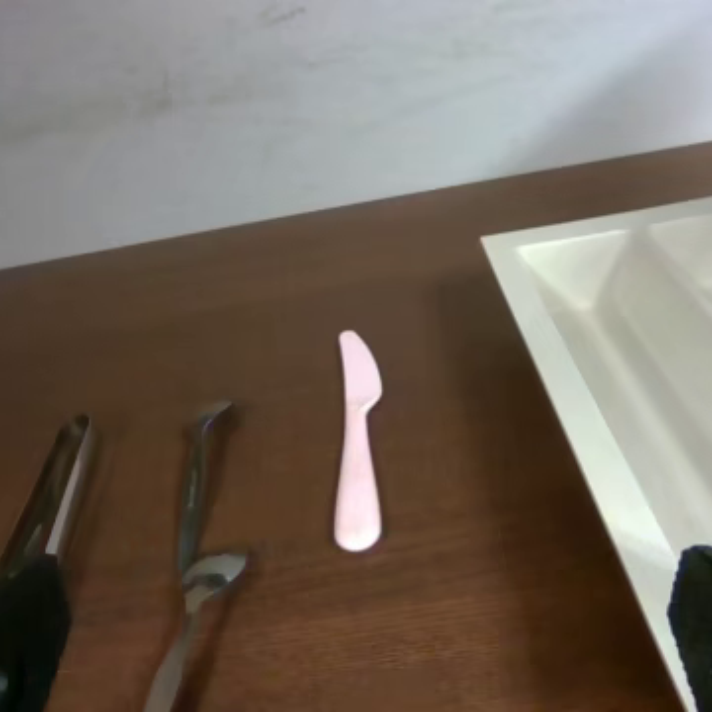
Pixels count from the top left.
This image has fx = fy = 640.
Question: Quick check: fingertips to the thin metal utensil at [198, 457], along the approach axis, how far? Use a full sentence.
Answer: In the pointing direction, the distance still to close between the jaws and the thin metal utensil at [198, 457] is 0.225 meters.

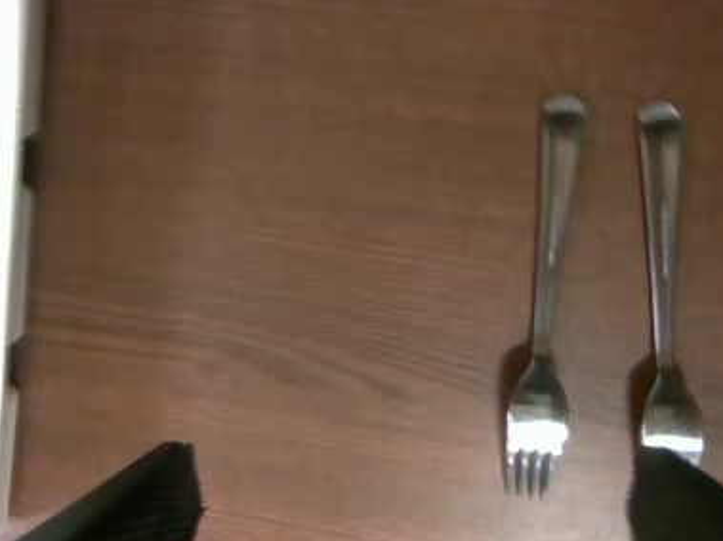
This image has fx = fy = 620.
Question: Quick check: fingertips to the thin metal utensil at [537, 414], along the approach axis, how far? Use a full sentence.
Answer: In the pointing direction, the distance still to close between the jaws and the thin metal utensil at [537, 414] is 0.156 meters.

